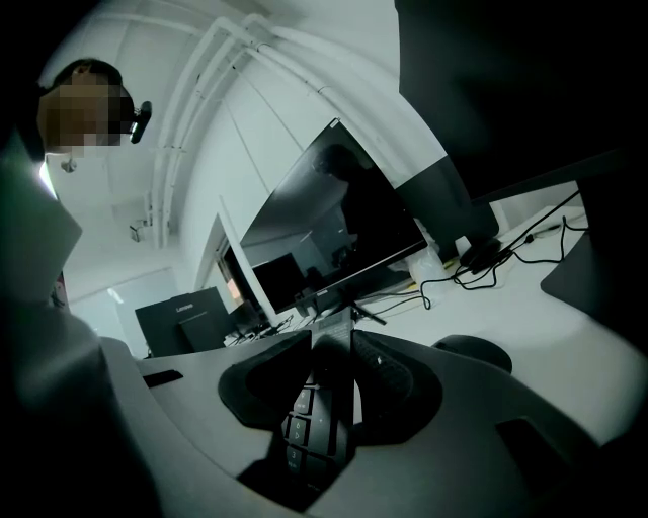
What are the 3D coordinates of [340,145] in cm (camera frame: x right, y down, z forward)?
(2.2, -26.1, 30.7)

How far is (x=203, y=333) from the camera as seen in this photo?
0.600 metres

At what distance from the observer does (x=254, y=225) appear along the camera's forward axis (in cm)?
54.3

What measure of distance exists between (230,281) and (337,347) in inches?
79.91

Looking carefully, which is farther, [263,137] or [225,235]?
[225,235]

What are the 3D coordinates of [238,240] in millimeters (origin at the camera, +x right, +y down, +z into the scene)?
(-686, -127, 1023)

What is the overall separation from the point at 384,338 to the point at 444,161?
430mm

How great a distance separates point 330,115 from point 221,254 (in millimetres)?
1857

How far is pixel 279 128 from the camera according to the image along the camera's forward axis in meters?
0.658

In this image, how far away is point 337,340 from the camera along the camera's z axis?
4.00 inches

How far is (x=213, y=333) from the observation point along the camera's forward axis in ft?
2.142

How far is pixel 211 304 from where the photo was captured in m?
0.786

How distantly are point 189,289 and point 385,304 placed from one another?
11.160 ft

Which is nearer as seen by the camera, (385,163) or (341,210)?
(341,210)

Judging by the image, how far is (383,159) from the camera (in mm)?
410

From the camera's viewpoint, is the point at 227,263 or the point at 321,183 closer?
the point at 321,183

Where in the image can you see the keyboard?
(319, 415)

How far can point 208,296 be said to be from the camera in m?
0.791
